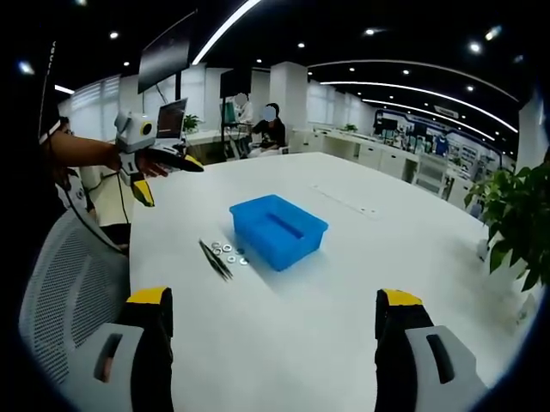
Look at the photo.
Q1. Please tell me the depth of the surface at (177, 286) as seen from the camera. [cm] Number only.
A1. 23.9

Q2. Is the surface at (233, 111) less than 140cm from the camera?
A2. no

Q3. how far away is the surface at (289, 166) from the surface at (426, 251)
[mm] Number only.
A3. 686

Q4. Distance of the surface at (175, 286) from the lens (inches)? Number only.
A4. 9.4

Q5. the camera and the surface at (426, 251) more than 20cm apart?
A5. yes

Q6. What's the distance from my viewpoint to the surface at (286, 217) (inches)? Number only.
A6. 16.0

